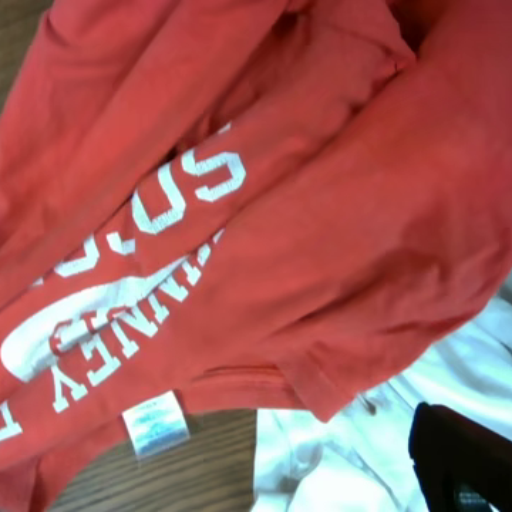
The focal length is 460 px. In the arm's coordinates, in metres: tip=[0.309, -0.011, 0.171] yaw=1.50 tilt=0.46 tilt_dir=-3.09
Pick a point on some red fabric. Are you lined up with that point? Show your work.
Red fabric: at (376, 179)
Where the gripper would land: (217, 327)
Offset right in the picture ≈ 0.084 m
Offset up in the picture ≈ 0.080 m
Picture right, in the arm's axes = (cos(yaw), sin(yaw)) = (cos(1.50), sin(1.50)) = (0.071, 0.997)
Picture up, in the arm's axes = (-sin(yaw), cos(yaw)) = (-0.997, 0.071)
Move = offset right × picture right + offset up × picture up = 0.084 × (0.071, 0.997) + 0.080 × (-0.997, 0.071) = (-0.074, 0.089) m
Goal = tip + move = (0.309, -0.011) + (-0.074, 0.089) = (0.235, 0.078) m
Length of the move = √((-0.074)² + 0.089²) = 0.116 m
Lined up (within 0.02 m)? 0.116 ≥ 0.02, so no
